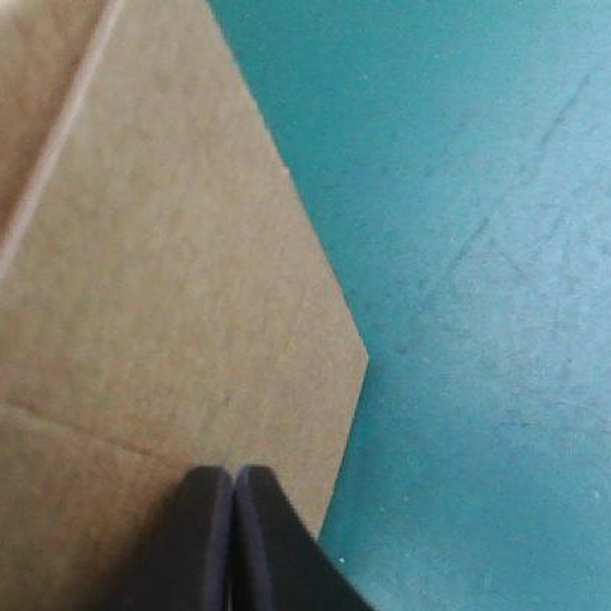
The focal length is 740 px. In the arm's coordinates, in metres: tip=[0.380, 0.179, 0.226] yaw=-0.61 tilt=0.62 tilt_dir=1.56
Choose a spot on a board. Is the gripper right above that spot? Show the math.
Board: pixel (45, 329)
Spot straight below the gripper: (377, 478)
Gap right in the image: about -0.002 m
Gap up in the image: about 0.025 m
Image right, in the arm's axes = (cos(yaw), sin(yaw)) = (cos(-0.61), sin(-0.61)) = (0.820, -0.573)
Image up, in the arm's axes = (-sin(yaw), cos(yaw)) = (0.573, 0.820)
Move = gap right * image right + gap up * image up = -0.002 * (0.820, -0.573) + 0.025 * (0.573, 0.820) = (0.013, 0.022) m
New position = tip + move = (0.380, 0.179) + (0.013, 0.022) = (0.393, 0.201) m
Distance to move = sqrt(0.013^2 + 0.022^2) = 0.026 m
Lined up (within 0.02 m)? 0.026 >= 0.02, so no
